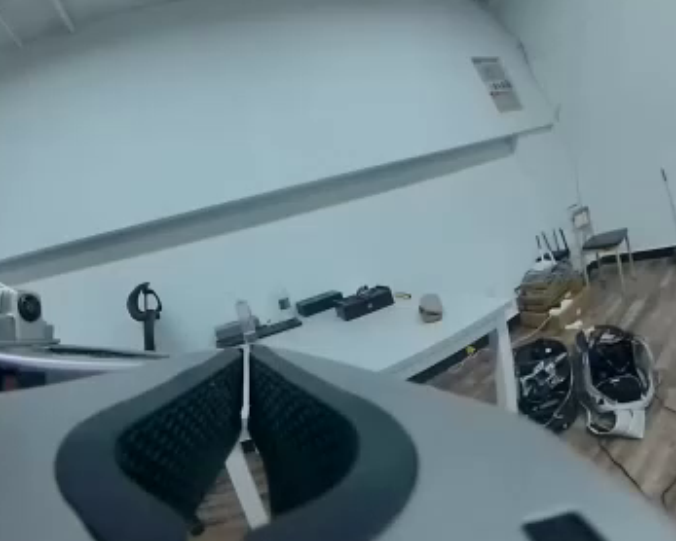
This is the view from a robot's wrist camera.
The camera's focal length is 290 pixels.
Please estimate how far the spot at pixel (413, 351) lies from the case at pixel (427, 306).
1) 0.23 meters
2) 1.04 meters
3) 0.49 meters
1

Work out which of the spot at pixel (141, 298) and the case at pixel (427, 306) is closer to the camera.
1) the spot at pixel (141, 298)
2) the case at pixel (427, 306)
2

What's the extra depth of the spot at pixel (106, 257) beyond the spot at pixel (413, 351)?
1) 0.30 meters
2) 0.50 meters
2

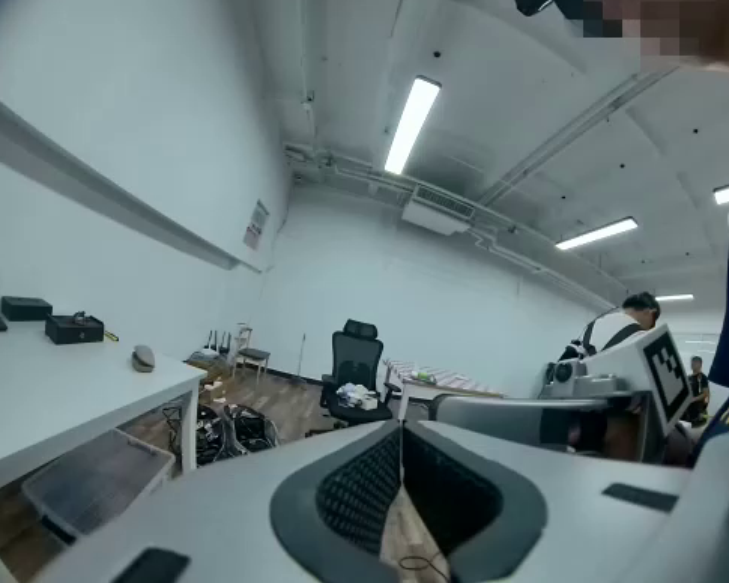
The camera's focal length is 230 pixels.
Please estimate how far the spot at pixel (286, 265) lies from the spot at pixel (586, 320).
1) 3.80 meters
2) 6.48 meters
2

Work out which of the spot at pixel (433, 205) and the spot at pixel (424, 332) is closer to the camera.
1) the spot at pixel (424, 332)
2) the spot at pixel (433, 205)
2

What's the extra depth of the spot at pixel (586, 320) beyond the spot at pixel (230, 353)?
1) 2.23 meters
2) 1.37 meters
2

